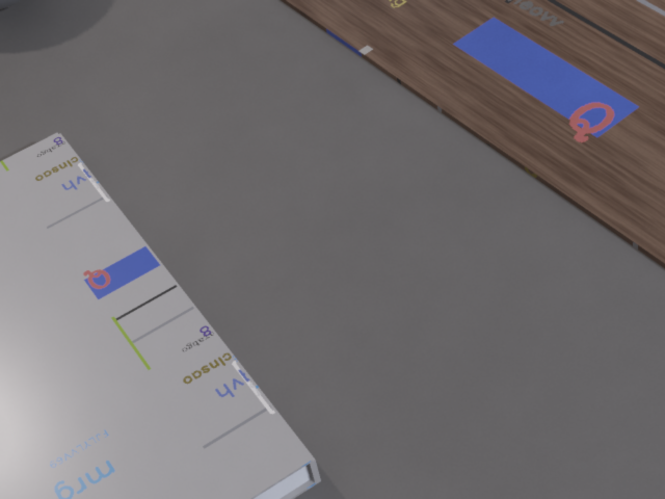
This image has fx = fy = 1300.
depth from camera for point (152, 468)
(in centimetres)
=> About 39.1 centimetres
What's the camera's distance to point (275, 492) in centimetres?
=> About 38.9 centimetres
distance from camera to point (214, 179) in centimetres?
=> About 48.8 centimetres
